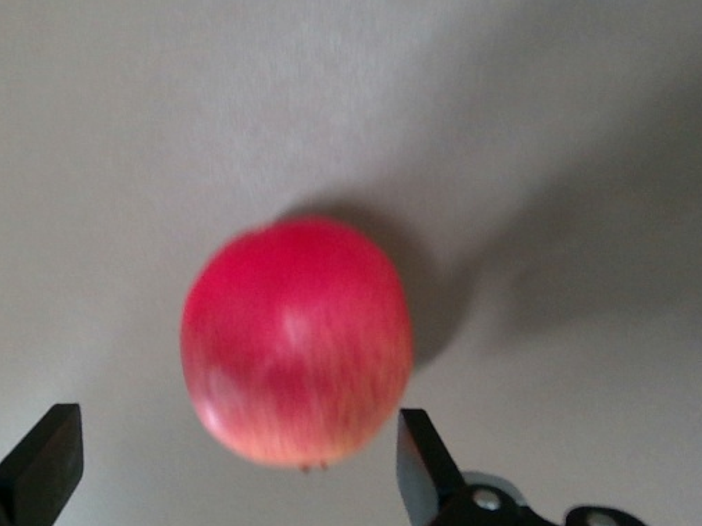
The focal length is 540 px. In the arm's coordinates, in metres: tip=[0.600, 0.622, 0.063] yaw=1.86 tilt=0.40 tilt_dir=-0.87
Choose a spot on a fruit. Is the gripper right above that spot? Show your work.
Fruit: at (298, 343)
Spot straight below the gripper: (244, 418)
Gap right in the image ≈ 0.016 m
Gap up in the image ≈ 0.026 m
Image right, in the arm's axes = (cos(yaw), sin(yaw)) = (cos(1.86), sin(1.86)) = (-0.285, 0.958)
Image up, in the arm's axes = (-sin(yaw), cos(yaw)) = (-0.958, -0.285)
Move = gap right × image right + gap up × image up = 0.016 × (-0.285, 0.958) + 0.026 × (-0.958, -0.285) = (-0.029, 0.008) m
Target = tip + move = (0.600, 0.622) + (-0.029, 0.008) = (0.571, 0.630) m
Length of the move = √((-0.029)² + 0.008²) = 0.030 m
Lined up (within 0.02 m)? 0.030 ≥ 0.02, so no
